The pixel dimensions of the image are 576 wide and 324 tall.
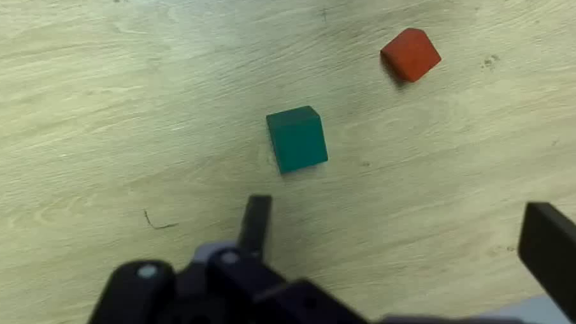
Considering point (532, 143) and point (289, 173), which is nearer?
point (289, 173)

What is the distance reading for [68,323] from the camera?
1.777 feet

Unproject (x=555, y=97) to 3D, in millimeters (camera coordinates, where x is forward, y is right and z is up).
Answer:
(575, 333, 80)

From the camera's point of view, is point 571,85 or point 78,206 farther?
point 571,85

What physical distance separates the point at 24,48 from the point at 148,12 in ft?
0.39

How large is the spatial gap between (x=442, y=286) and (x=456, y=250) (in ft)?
0.18

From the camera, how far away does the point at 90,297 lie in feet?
1.76

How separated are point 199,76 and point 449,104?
0.29 meters

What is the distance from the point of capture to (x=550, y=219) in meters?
0.14

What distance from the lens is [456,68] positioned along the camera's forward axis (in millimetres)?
537

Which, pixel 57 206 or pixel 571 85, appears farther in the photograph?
pixel 571 85

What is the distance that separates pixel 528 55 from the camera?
1.805 feet

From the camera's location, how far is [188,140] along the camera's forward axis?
0.50 m

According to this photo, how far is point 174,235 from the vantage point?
1.748 ft

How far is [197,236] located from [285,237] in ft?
0.34

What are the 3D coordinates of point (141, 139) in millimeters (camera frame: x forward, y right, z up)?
(492, -153, 23)

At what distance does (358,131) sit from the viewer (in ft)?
1.76

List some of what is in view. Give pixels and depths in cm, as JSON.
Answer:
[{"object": "bench", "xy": [79, 152], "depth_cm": 48.4}, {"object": "green block", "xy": [301, 143], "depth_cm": 47.8}, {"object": "orange block", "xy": [412, 57], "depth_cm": 48.4}]
